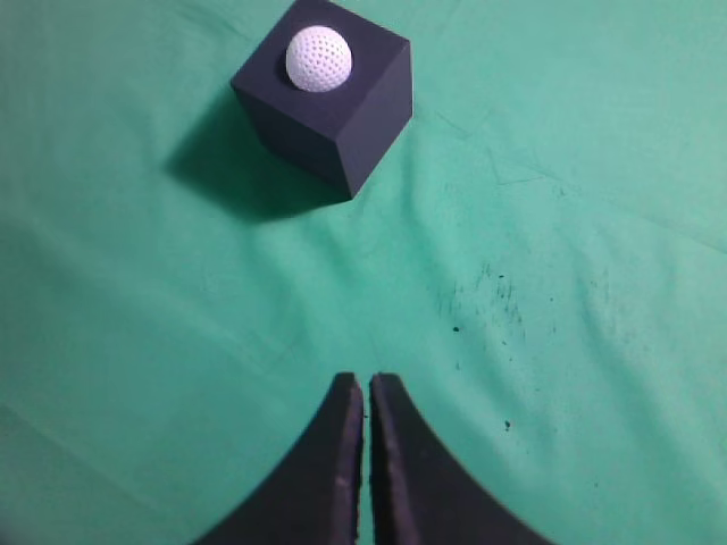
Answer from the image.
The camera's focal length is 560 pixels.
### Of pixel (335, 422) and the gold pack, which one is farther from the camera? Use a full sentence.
I can't tell, because I don't see any gold pack.

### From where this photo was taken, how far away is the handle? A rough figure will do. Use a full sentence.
I don't see a handle.

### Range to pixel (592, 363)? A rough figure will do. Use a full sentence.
Along the camera's viewing axis, pixel (592, 363) is 35 cm out.

